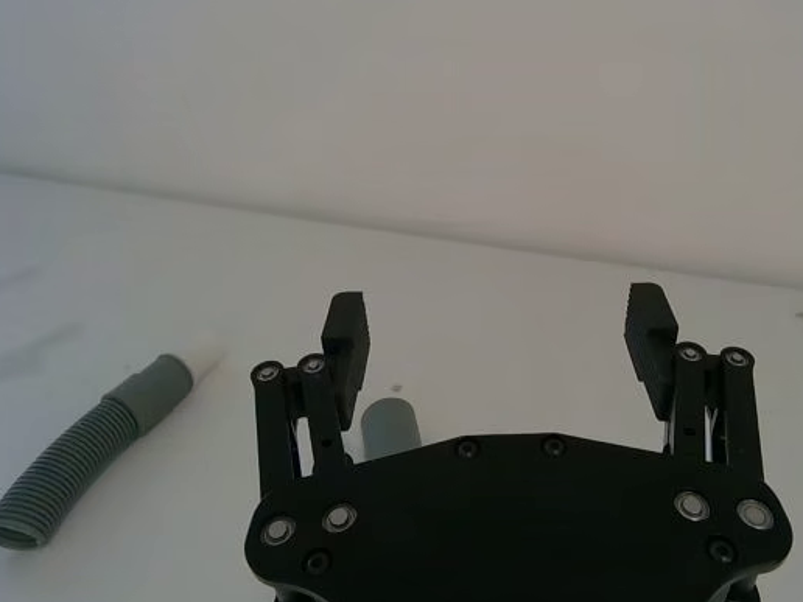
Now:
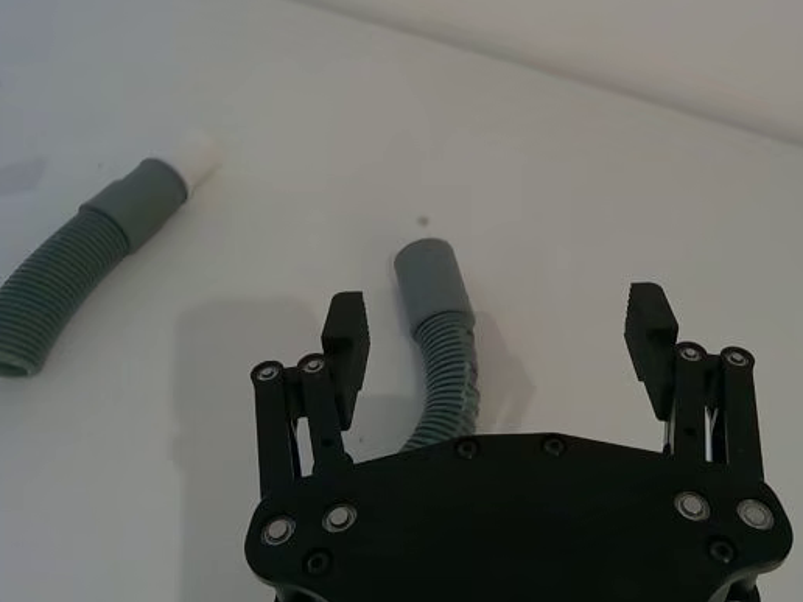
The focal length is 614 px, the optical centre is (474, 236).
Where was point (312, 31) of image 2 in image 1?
[312, 243]
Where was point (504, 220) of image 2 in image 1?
[470, 380]
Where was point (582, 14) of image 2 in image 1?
[531, 199]
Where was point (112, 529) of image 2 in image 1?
out of view
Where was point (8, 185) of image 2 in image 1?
[53, 389]
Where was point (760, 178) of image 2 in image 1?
[719, 318]
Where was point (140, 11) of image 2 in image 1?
[177, 244]
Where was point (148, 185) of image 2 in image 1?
[160, 377]
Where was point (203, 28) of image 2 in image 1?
[224, 251]
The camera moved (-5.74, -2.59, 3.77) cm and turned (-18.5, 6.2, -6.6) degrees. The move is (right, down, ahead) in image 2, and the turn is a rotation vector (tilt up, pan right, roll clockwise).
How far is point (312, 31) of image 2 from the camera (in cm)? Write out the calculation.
In image 1: (312, 243)
Lens distortion: small
With the camera's turn undone = (312, 243) rotated by (18.5, -6.2, 6.6) degrees = (239, 10)
Disparity in x = 239 - 312 = -73 px
Pixels from centre = 239 - 474 = -235 px
Depth = (focal length × move right - pixels from centre × move ahead) / disparity = (614 × (-5.74) - (-235) × 3.77) / (-73) = (-3524.36 - (-885.95)) / (-73) = -2638.41 / (-73) = 36.1 cm
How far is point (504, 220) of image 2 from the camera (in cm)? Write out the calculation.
In image 1: (470, 380)
Lens distortion: small
With the camera's turn undone = (470, 380) rotated by (18.5, -6.2, 6.6) degrees = (399, 174)
Disparity in x = 399 - 504 = -105 px
Pixels from centre = 399 - 474 = -75 px
Depth = (focal length × move right - pixels from centre × move ahead) / disparity = (614 × (-5.74) - (-75) × 3.77) / (-105) = (-3524.36 - (-282.75)) / (-105) = -3241.61 / (-105) = 30.9 cm
